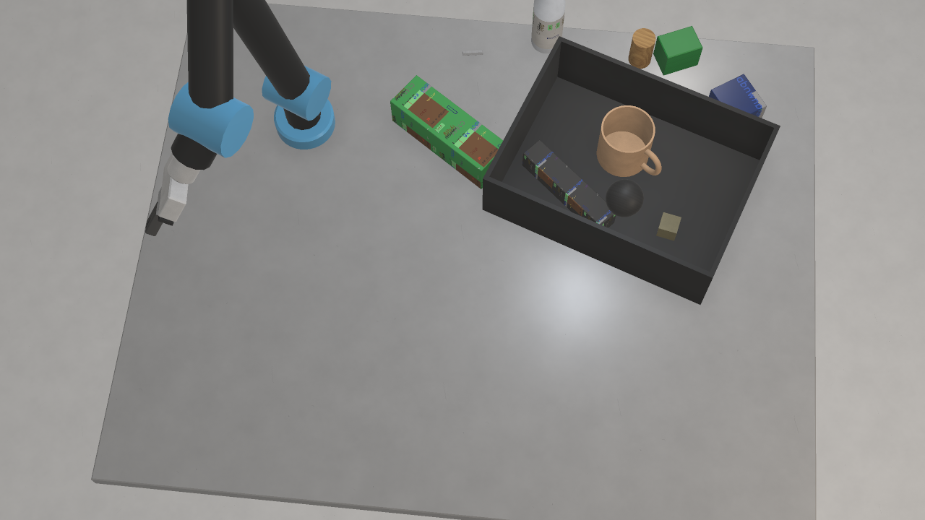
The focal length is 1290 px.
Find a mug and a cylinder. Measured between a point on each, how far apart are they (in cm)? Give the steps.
Mug: at (627, 142), depth ≈ 223.7 cm
Cylinder: at (642, 48), depth ≈ 223.8 cm
Difference across the image ≈ 16.7 cm
Depth difference = 223.8 - 223.7 = 0.1 cm
Distance = √(difference across the image² + depth difference²) = √(16.7² + 0.1²) = 16.7 cm
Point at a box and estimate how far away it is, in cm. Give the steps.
Location: (445, 129)
Opposite edges: (399, 93), (490, 163)
Size in the image = √((490 - 399)² + (163 - 93)²) = 115 px
Actual size ≈ 20.4 cm
Depth = focal length · actual size / size in the image = 1290 · 20.4 / 115 = 228.8 cm
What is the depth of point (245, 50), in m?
2.33
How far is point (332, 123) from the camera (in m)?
2.23
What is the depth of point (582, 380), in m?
2.08
